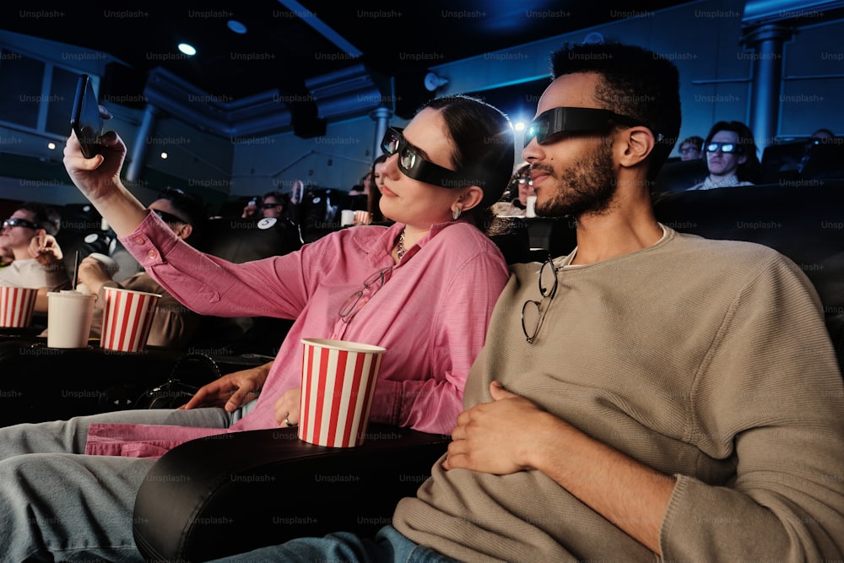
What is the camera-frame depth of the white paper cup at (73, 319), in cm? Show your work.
Opposite edges: (71, 290), (71, 348)
True size across the view ≈ 14.9 cm
Apparent size = 348 − 290 = 58 px
Focal length ≈ 590 px
Depth = focal length × true size ÷ apparent size = 590 × 14.9 ÷ 58 = 151.6 cm
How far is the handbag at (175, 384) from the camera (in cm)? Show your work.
Opposite edges: (138, 408), (207, 354)
True size across the view ≈ 22.5 cm
Apparent size = √((207 − 138)² + (408 − 354)²) = 88 px
Depth = focal length × true size ÷ apparent size = 590 × 22.5 ÷ 88 = 150.9 cm
